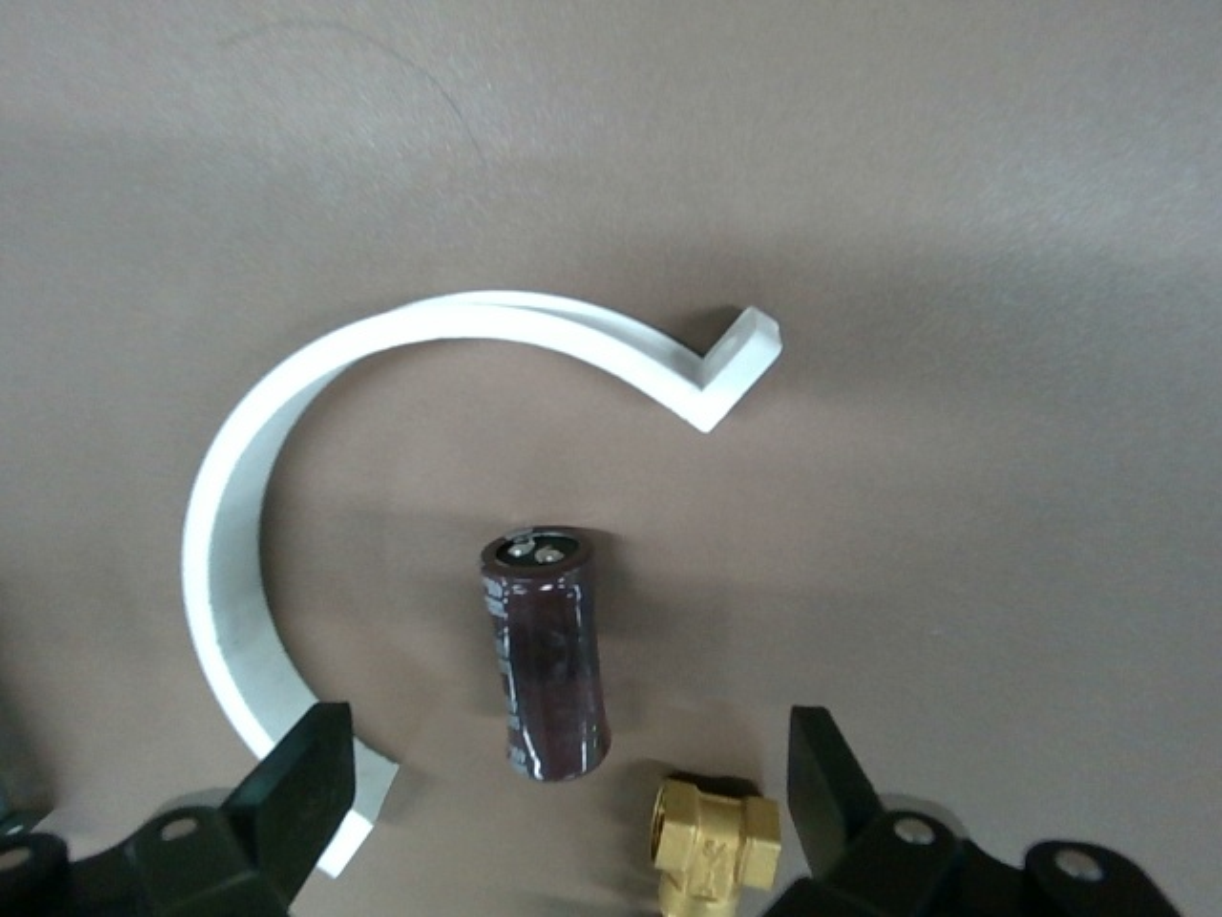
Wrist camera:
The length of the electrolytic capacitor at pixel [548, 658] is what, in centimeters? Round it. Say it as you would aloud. Seven centimetres.
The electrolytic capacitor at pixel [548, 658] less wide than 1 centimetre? No.
